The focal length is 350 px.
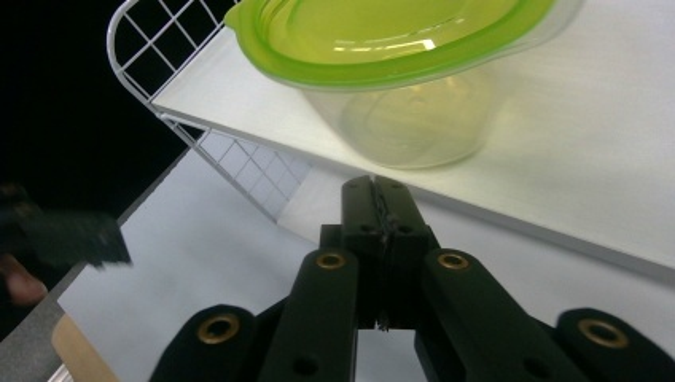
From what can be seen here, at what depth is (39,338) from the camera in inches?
49.07

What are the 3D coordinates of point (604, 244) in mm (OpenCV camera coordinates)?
(80, 16, 103)

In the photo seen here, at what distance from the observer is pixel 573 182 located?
117mm

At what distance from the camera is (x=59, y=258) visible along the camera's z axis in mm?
151

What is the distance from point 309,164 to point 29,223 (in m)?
0.301

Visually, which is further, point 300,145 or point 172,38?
point 172,38

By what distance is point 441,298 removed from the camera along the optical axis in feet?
0.205

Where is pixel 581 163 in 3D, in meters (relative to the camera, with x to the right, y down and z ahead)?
(0.086, -0.010, 0.120)

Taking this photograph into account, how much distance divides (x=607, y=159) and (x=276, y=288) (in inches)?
11.97

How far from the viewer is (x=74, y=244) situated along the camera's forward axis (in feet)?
0.487

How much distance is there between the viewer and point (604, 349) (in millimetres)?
50

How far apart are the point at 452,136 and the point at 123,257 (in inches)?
6.14

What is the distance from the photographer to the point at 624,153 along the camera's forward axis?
118mm

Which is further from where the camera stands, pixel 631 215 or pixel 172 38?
pixel 172 38

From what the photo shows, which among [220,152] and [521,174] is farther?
[220,152]

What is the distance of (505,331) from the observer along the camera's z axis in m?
0.051

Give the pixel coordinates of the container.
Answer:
(398, 54)

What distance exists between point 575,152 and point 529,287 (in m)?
0.182
